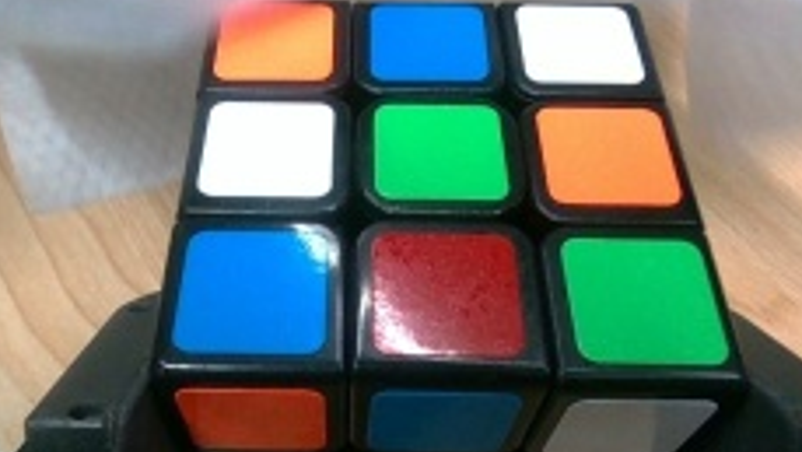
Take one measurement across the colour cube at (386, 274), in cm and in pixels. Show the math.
Physical size ≈ 5.2 cm
Opposite edges: (167, 272), (717, 278)
Size in the image = √((717 - 167)² + (278 - 272)²) = 550 px
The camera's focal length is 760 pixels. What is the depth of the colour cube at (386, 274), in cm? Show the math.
Depth = focal length × physical size / size in the image = 760 × 5.2 / 550 = 7.2 cm
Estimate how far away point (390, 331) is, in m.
0.067
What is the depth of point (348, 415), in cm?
7.1
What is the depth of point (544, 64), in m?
0.084
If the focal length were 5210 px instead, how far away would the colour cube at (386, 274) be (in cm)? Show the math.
Depth = focal length × physical size / size in the image = 5210 × 5.2 / 550 = 49.3 cm
